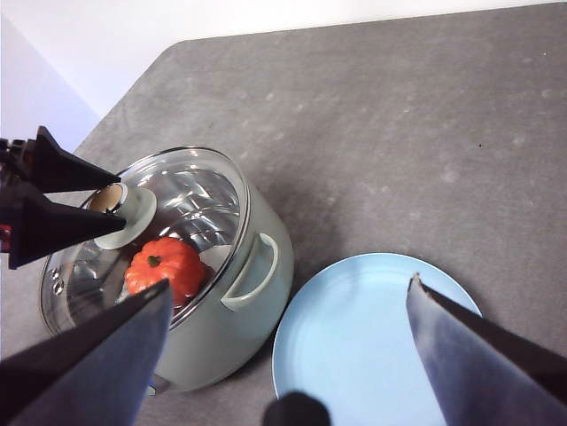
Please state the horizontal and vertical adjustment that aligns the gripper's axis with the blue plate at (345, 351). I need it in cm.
right by 5.5, down by 19.9
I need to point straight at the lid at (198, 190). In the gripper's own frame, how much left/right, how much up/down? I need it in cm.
left by 11.0, down by 7.7
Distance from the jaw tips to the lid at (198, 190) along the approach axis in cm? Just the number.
34.0
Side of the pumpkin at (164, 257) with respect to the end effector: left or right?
left
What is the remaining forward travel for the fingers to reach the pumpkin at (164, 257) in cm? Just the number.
25.6
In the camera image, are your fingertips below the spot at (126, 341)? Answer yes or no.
No
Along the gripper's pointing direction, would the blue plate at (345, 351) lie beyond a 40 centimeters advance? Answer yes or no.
No
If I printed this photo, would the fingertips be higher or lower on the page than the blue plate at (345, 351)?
Higher
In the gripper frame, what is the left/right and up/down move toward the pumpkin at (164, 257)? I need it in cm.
left by 13.1, down by 12.3
